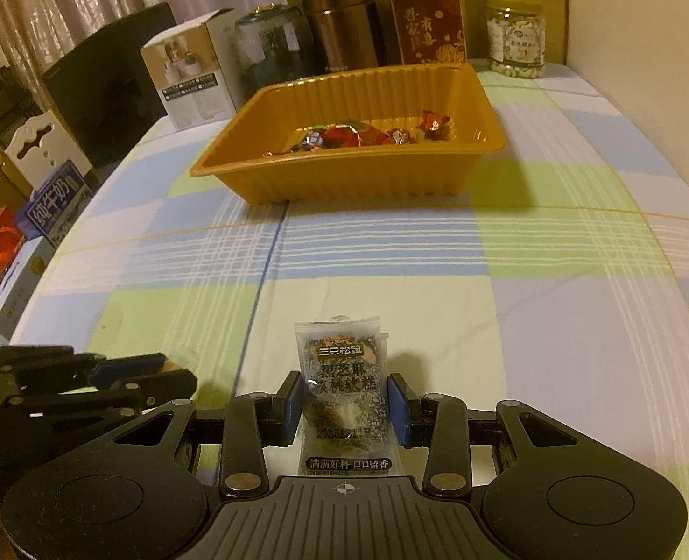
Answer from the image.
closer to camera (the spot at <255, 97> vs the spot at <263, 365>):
the spot at <263, 365>
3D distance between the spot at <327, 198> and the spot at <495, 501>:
29.7cm
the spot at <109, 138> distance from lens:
74.7cm
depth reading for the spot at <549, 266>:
22.3cm
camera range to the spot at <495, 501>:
4.8cm
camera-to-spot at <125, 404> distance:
12.7cm
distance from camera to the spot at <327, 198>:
31.9cm
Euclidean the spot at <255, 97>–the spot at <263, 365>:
33.6cm
